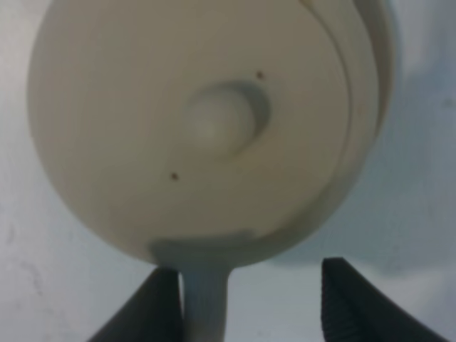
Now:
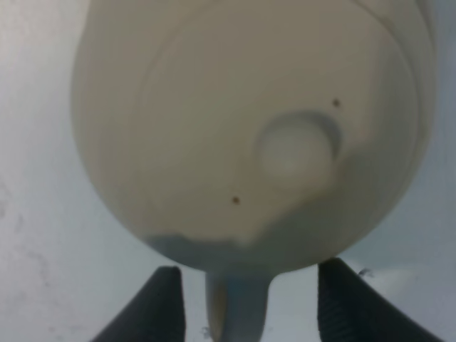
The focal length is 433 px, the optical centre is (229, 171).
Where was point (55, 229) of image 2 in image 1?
[45, 240]
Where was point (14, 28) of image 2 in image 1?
out of view
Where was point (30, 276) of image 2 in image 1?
[25, 286]
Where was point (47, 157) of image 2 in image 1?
[33, 174]
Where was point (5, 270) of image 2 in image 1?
[1, 280]
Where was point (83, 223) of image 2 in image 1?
[69, 234]
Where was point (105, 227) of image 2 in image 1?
[91, 237]
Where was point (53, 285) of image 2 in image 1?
[45, 293]
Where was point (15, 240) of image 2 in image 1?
[9, 252]
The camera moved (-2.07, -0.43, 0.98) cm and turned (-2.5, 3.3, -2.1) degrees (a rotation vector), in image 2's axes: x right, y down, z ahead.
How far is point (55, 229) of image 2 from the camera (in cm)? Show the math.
Match in image 1: (45, 240)
Lens distortion: small
Without the rotation = (45, 240) rotated by (2.5, -3.3, 2.1) degrees = (14, 215)
Disparity in x = 14 - 55 = -41 px
Pixels from centre = 14 - 229 = -215 px
Depth = (focal length × move right - pixels from centre × move ahead) / disparity = (433 × (-2.07) - (-215) × 0.98) / (-41) = (-896.31 - (-210.7)) / (-41) = -685.61 / (-41) = 16.7 cm
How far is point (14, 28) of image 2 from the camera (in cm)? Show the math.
Match in image 1: out of view, so can't triangulate
Estimated depth ≈ 13.6 cm
